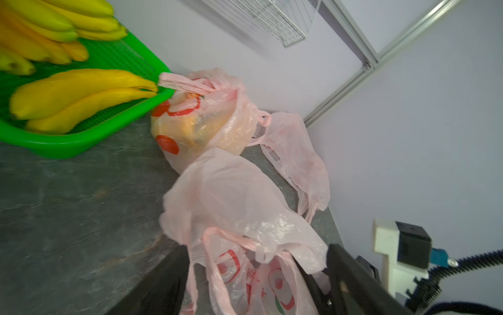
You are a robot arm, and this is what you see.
[request] Which word, left or right, makes 'the banana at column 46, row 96 is not to the ___ of the gripper' false from the camera's view?
[reply] left
[request] From the camera's view, to sweep the banana away from the gripper, do you sweep to the right?
[reply] no
